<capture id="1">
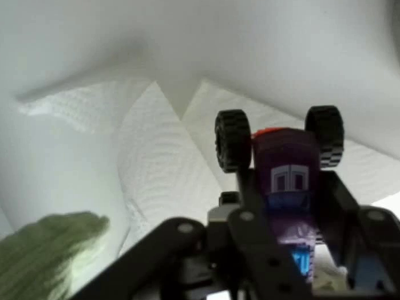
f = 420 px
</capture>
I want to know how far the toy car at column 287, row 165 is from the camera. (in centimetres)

About 16.0 cm

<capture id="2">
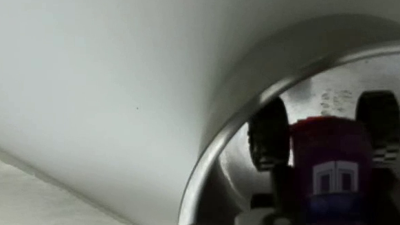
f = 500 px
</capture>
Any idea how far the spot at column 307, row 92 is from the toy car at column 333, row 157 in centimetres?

About 10.3 cm

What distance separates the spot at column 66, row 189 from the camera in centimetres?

About 27.5 cm

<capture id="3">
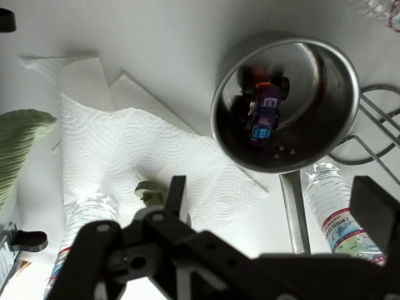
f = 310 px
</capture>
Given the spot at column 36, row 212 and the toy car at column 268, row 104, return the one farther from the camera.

The spot at column 36, row 212

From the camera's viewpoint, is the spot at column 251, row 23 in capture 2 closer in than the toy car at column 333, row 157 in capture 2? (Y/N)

N

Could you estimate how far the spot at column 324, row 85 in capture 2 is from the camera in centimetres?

About 25.0 cm

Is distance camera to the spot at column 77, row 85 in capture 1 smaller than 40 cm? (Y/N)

Y

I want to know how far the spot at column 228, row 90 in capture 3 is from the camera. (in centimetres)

About 37.6 cm

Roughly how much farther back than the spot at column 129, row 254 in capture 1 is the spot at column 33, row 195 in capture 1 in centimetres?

About 16.9 cm

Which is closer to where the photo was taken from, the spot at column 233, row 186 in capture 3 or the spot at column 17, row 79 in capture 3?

The spot at column 17, row 79 in capture 3

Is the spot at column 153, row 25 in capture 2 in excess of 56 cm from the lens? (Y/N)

N

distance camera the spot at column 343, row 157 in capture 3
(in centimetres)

About 46.0 cm

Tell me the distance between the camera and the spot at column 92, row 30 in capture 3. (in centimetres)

About 33.0 cm

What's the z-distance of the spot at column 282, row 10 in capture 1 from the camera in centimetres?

About 22.5 cm

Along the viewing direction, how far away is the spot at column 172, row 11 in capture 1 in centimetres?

About 22.2 cm

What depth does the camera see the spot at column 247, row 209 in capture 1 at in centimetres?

About 13.1 cm

